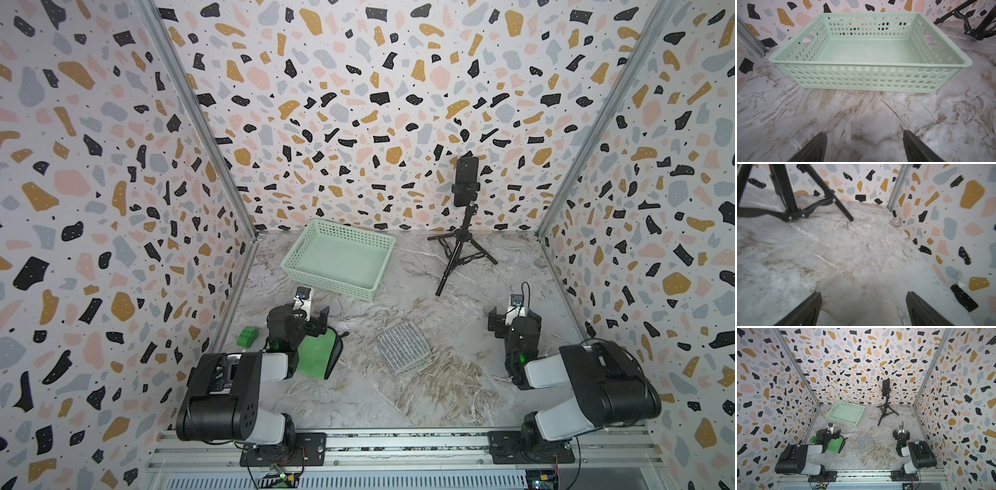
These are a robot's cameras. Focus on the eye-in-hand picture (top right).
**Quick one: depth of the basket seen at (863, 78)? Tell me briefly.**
The estimated depth of the basket seen at (863, 78) from the camera is 6.8 inches.

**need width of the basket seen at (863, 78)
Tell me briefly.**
The estimated width of the basket seen at (863, 78) is 13.0 inches.

